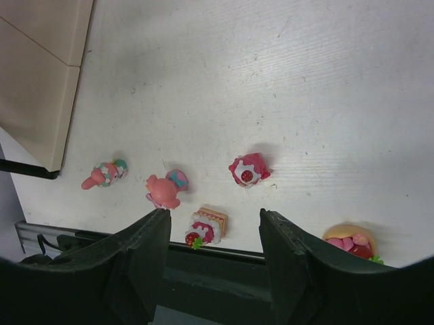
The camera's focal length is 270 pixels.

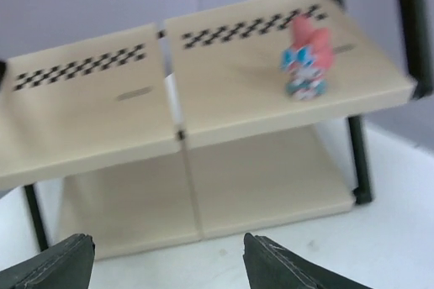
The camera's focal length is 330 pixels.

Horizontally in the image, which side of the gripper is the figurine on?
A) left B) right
B

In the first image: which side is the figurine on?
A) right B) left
B

